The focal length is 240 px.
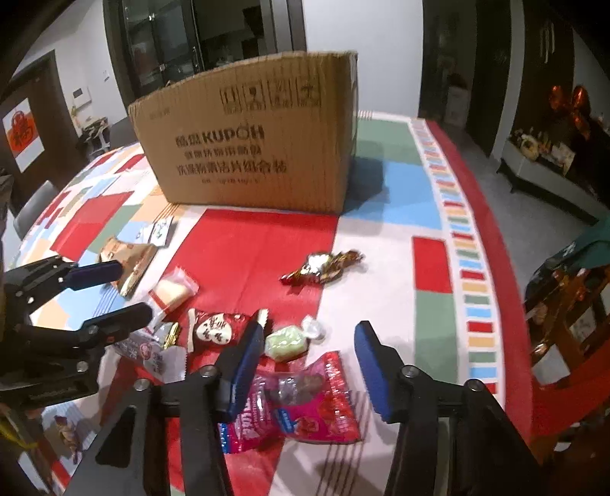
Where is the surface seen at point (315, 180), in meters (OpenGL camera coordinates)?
(0.006, 0.073, -0.198)

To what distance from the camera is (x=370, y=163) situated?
0.970 feet

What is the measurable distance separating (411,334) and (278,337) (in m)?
0.093

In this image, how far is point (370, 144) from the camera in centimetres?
33.8

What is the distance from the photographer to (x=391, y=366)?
0.266ft

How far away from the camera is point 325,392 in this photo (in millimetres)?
117

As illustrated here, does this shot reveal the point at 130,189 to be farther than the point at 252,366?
Yes

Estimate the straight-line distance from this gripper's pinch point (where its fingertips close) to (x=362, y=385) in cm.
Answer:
5.3

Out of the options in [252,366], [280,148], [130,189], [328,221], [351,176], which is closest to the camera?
[252,366]

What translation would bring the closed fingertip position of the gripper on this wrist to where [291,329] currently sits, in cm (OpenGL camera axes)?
(-1.2, -0.7, -2.1)

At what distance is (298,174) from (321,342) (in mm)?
140

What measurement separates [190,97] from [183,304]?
18.3cm

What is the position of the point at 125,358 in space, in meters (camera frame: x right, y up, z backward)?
(-0.162, -0.084, -0.148)

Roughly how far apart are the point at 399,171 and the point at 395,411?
0.293m

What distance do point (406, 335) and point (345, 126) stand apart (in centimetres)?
16.5

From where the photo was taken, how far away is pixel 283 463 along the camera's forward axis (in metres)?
0.104

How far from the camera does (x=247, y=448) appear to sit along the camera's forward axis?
3.93 inches

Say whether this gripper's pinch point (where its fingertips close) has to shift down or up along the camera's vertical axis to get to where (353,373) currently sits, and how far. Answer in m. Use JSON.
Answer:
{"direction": "down", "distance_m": 0.035}

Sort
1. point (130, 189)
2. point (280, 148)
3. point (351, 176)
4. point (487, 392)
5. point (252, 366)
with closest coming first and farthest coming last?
point (487, 392) < point (252, 366) < point (280, 148) < point (351, 176) < point (130, 189)

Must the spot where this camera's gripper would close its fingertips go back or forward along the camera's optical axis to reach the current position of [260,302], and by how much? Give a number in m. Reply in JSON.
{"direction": "forward", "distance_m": 0.048}

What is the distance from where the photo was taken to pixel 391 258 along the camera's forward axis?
0.193 metres

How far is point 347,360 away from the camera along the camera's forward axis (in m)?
0.144

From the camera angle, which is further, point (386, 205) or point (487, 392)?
point (386, 205)

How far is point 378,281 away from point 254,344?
0.375 ft

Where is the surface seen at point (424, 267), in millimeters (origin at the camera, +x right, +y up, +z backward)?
(99, -4, -183)

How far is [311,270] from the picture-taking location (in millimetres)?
175

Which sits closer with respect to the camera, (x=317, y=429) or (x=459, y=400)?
(x=459, y=400)
